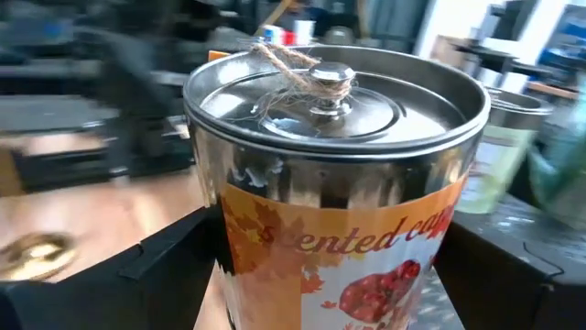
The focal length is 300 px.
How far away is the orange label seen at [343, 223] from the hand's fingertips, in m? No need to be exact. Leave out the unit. 0.05
